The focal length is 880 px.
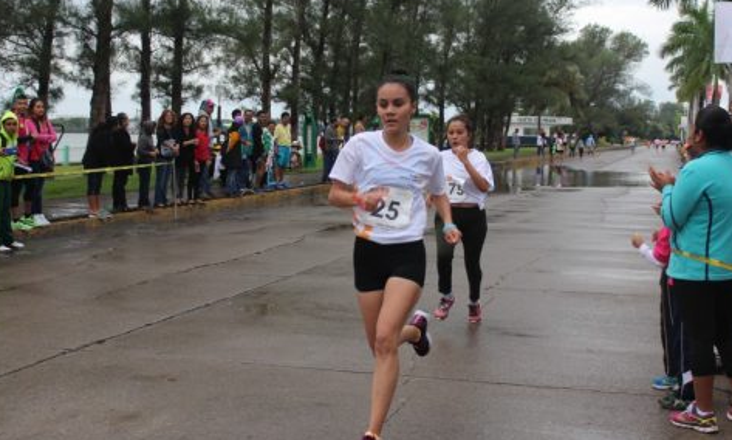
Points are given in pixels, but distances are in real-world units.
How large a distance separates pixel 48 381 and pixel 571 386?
135 inches

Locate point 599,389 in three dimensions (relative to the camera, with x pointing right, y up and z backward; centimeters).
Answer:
(153, -111, -582)

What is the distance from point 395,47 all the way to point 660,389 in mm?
28161

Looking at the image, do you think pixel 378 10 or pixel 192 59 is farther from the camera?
pixel 378 10

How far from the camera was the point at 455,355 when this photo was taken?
663 cm

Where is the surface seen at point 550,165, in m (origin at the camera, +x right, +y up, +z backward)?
(9.81, 2.93, -47.17)

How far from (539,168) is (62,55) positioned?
26.7 meters

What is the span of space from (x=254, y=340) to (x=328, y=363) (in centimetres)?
89

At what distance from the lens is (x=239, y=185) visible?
1971cm

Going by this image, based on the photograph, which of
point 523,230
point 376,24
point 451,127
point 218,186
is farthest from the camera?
point 376,24

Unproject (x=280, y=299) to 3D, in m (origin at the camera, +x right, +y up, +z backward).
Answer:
(-0.84, -0.78, -8.63)

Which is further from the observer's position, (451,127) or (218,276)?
(218,276)

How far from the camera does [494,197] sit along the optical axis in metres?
23.3

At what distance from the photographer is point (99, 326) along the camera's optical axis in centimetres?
734

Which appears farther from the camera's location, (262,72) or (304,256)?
(262,72)

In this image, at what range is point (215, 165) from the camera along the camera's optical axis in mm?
24237

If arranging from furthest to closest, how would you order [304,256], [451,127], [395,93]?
[304,256], [451,127], [395,93]

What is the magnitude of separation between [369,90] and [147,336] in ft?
95.4

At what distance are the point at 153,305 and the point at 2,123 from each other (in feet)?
16.4

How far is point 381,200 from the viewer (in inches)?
178

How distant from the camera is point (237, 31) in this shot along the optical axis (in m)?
21.9

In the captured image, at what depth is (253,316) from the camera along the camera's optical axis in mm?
7823

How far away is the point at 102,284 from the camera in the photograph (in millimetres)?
9345
